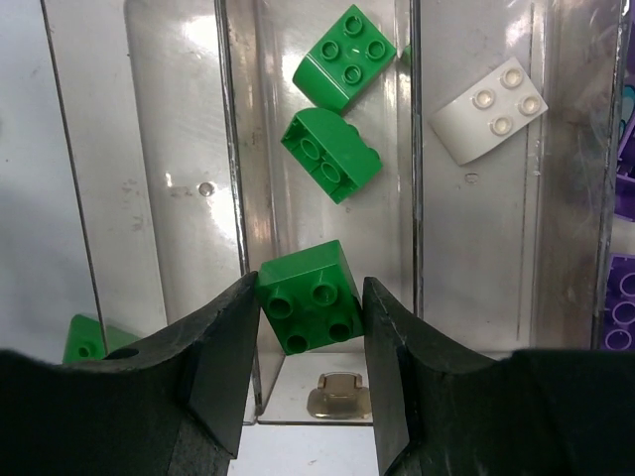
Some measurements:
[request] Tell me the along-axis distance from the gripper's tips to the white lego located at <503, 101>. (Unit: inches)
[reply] approx. 3.7 inches
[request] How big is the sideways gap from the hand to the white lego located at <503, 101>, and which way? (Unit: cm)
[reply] right 9.3 centimetres
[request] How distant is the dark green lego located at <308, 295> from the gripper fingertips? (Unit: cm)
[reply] approx. 1.4 centimetres
